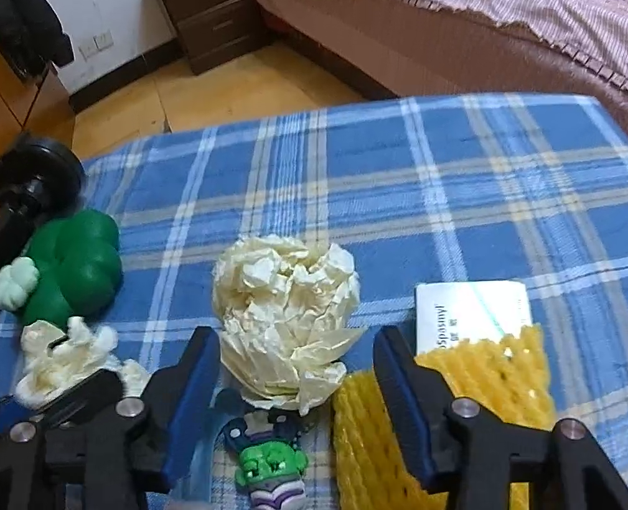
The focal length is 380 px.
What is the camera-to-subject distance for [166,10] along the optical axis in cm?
128.9

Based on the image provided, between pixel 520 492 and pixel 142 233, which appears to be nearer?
pixel 520 492

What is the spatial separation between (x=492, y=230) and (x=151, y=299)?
188mm

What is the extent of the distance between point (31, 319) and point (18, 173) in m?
0.128

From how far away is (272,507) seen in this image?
0.116 metres

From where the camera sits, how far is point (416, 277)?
179mm

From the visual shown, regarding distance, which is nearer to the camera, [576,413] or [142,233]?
[576,413]

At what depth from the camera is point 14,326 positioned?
0.674 feet

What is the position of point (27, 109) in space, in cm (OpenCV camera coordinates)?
(-103.2, -51.7, 102.0)

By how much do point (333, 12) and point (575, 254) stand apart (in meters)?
1.113

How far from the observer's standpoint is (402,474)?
0.105 m

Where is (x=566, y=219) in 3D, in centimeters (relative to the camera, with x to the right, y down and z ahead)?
(14.0, -1.8, 17.7)

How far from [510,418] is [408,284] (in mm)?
86

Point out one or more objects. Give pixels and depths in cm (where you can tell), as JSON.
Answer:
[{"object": "yellow foam net", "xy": [391, 465]}, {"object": "white medicine box", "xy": [472, 310], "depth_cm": 14.2}, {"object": "bigger paper ball", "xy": [285, 328], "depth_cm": 13.4}]

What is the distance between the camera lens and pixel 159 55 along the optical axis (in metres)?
1.686

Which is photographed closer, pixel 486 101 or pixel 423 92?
pixel 486 101

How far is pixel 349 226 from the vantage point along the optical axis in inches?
8.03

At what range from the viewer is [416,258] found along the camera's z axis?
0.606 ft
